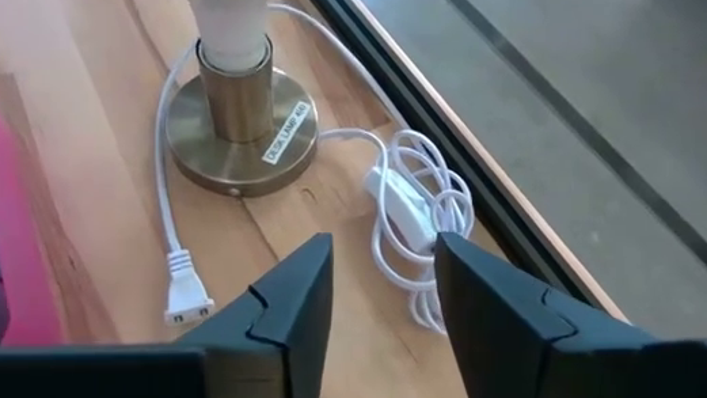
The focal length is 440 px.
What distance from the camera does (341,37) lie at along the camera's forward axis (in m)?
0.35

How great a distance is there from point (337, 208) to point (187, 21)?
0.20m

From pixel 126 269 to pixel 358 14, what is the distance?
9.86 inches

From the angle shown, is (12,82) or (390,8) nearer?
(12,82)

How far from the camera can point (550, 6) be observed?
186.0 centimetres

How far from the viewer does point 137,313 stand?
23.6 cm

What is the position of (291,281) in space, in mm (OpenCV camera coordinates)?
(-11, 14, 78)

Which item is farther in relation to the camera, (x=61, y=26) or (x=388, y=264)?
(x=61, y=26)

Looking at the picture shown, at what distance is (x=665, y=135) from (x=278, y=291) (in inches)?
75.08

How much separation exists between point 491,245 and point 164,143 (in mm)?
221

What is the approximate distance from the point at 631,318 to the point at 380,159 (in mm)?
1254

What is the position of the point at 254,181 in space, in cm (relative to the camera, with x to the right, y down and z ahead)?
(-5.9, -1.1, 26.5)

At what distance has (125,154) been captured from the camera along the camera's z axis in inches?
11.01

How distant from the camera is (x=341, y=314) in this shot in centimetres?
25.1

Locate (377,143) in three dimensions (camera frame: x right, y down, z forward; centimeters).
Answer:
(1.5, -3.6, 28.1)

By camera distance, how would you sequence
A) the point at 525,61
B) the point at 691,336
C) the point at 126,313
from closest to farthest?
1. the point at 126,313
2. the point at 691,336
3. the point at 525,61

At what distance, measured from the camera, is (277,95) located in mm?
297

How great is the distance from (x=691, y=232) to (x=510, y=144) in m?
0.62

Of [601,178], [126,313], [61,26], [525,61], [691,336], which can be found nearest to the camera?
[126,313]

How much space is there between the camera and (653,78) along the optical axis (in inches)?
67.93

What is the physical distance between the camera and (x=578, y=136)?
1.52 m

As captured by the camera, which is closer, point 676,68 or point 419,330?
point 419,330

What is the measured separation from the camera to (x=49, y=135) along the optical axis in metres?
0.28
